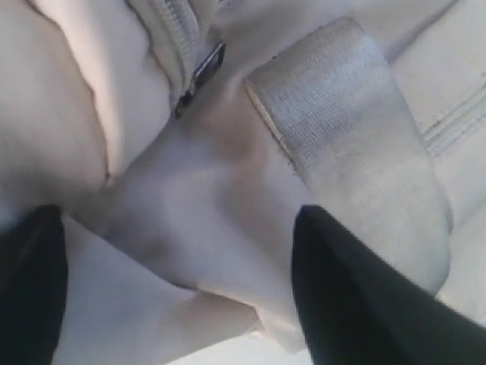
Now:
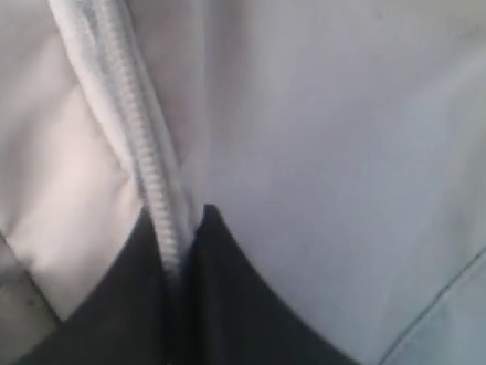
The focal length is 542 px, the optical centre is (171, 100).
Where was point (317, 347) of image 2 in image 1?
on the gripper
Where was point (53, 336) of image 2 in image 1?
on the gripper
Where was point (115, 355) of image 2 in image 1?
on the gripper
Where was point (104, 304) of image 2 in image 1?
on the gripper
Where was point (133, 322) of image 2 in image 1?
on the gripper
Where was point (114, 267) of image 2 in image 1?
on the gripper
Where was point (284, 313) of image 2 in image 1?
on the gripper
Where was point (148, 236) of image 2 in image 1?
on the gripper
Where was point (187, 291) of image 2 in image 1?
on the gripper
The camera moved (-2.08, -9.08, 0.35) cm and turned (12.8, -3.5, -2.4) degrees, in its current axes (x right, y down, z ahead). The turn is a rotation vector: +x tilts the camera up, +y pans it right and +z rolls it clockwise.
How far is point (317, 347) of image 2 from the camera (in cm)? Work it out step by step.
Match in image 1: it moves with the camera, so can't triangulate
Estimated depth ≈ 6.8 cm
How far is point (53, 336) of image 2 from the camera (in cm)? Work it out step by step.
Match in image 1: it moves with the camera, so can't triangulate
Estimated depth ≈ 7.1 cm
